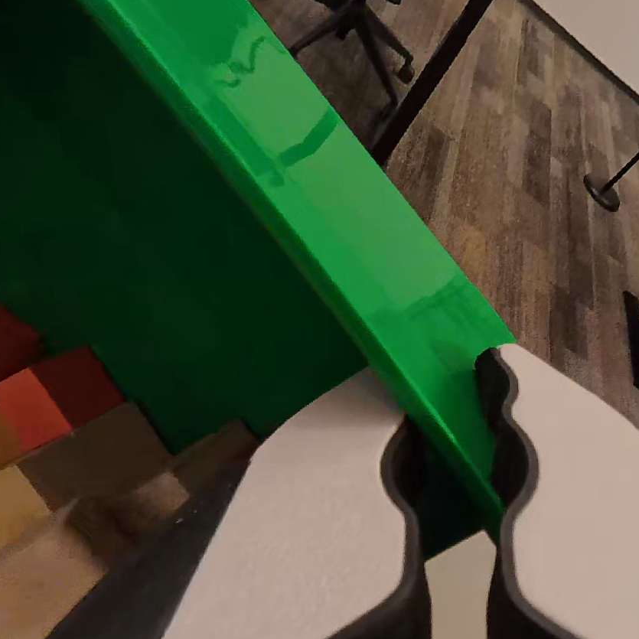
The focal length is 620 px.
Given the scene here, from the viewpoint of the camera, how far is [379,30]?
2.484 metres

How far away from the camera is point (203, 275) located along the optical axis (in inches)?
8.77

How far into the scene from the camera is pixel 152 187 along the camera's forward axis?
22.2 centimetres

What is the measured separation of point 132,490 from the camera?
0.212 meters

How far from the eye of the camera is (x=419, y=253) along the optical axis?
0.476 feet

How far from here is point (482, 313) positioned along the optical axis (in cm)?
15.3

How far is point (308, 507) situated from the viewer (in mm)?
84

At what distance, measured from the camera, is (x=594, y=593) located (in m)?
0.064
